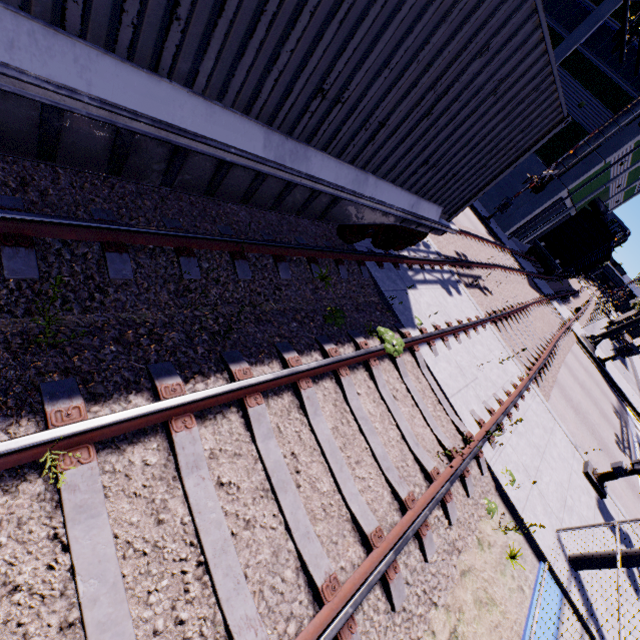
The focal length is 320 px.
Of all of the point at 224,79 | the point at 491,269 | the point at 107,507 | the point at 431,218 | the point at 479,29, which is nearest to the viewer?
the point at 107,507

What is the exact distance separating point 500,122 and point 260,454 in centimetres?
588

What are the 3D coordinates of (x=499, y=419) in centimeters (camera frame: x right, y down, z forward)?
(358, 198, 640)

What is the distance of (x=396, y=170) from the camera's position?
4.86 metres

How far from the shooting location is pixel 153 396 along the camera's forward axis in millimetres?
2881

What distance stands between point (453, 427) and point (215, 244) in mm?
4945

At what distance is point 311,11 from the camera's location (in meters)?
2.53

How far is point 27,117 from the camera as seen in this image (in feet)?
7.33

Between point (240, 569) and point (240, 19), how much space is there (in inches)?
166

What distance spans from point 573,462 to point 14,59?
1168cm

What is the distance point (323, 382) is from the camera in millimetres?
4291

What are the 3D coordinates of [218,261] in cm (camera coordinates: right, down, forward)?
(-136, -78, 429)

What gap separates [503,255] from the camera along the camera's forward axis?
20639 millimetres

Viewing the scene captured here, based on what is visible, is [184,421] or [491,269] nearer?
[184,421]

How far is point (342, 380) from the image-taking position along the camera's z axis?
4393 mm

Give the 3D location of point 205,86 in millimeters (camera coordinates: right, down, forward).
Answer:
(-951, -1943, 2663)

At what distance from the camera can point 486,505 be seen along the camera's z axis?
17.1ft

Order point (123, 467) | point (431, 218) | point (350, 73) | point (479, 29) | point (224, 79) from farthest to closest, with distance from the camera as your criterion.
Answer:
1. point (431, 218)
2. point (479, 29)
3. point (350, 73)
4. point (224, 79)
5. point (123, 467)

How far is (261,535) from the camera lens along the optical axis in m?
2.81

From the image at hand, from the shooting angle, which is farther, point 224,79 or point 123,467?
point 224,79

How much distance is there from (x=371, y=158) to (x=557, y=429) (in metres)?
9.02

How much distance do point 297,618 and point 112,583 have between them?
149 cm

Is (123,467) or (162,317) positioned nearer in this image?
(123,467)
